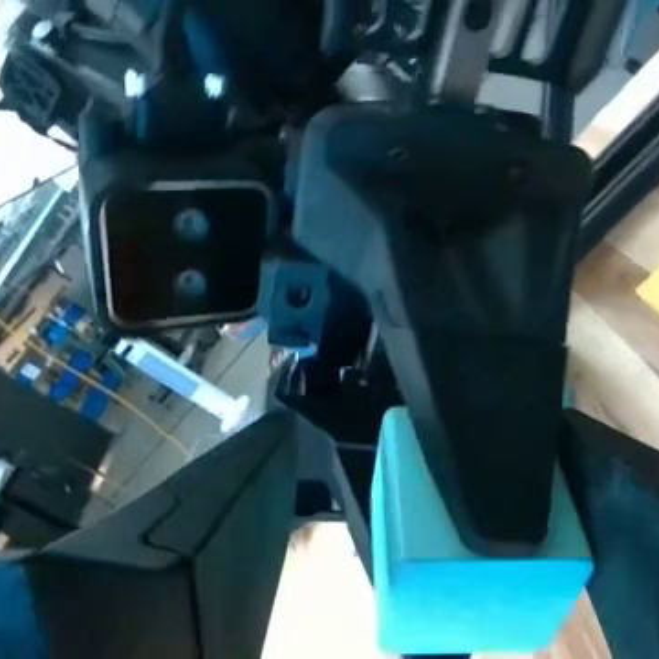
Question: To aim at the bright teal block at (478, 561), where should the TCP go, across and up or down? Write numbers in words.
Answer: Right: four millimetres, down: three millimetres.

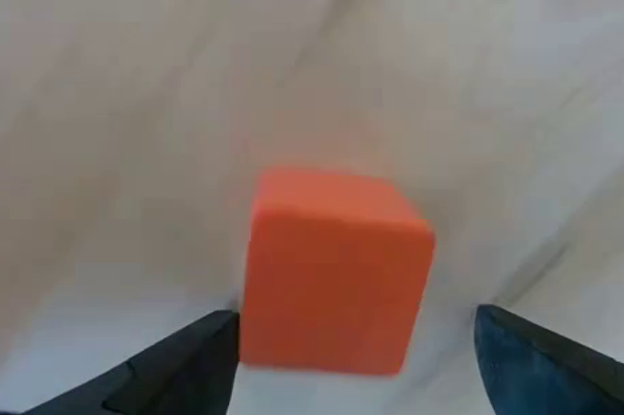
Question: To aim at the orange block at (335, 269), where should the TCP go, across and up or down? Write numbers in words.
Answer: Left: seven millimetres, up: twenty-eight millimetres.

